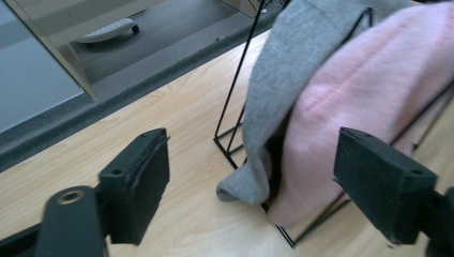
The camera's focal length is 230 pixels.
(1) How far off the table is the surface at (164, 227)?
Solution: Approximately 0.0 centimeters
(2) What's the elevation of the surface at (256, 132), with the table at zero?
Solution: Approximately 12.3 centimeters
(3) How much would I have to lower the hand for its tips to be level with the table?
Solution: Approximately 16.4 centimeters
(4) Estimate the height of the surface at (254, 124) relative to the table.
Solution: Approximately 12.7 centimeters
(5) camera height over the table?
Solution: Approximately 26.1 centimeters
